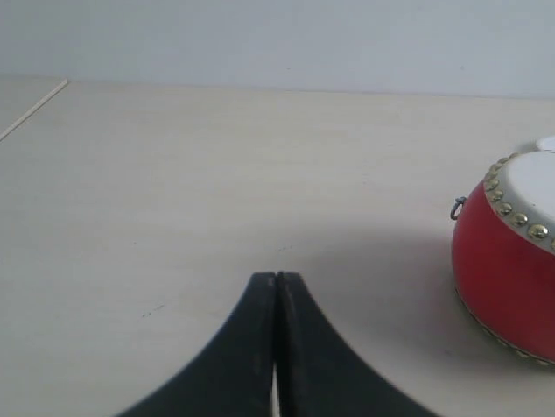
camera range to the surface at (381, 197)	0.445 m
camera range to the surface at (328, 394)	0.065 m
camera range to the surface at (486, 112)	0.607 m
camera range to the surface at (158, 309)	0.329 m
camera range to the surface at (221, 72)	0.651 m
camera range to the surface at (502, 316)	0.288 m
